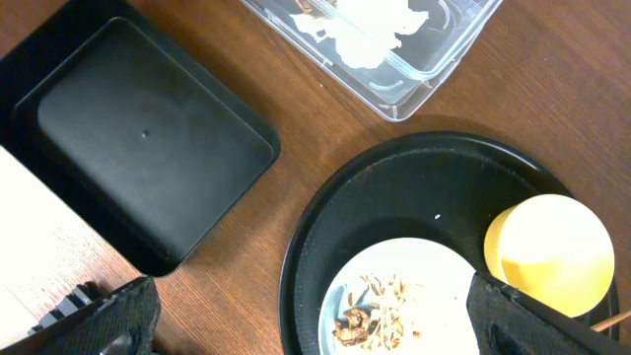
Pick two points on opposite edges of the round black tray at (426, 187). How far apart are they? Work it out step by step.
True span: about 31.1 cm
Edge pixels: (281, 281), (531, 159)
Apparent span = sqrt((531 - 281)^2 + (281 - 159)^2) = 278 px
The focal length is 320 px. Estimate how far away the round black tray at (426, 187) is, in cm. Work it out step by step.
Distance = focal length * true span / apparent span = 320 * 31.1 / 278 = 35.8 cm
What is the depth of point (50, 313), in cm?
30.5
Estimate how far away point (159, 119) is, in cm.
35.3
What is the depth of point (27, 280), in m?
0.324
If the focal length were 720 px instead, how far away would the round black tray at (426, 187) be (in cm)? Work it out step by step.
Distance = focal length * true span / apparent span = 720 * 31.1 / 278 = 80.5 cm
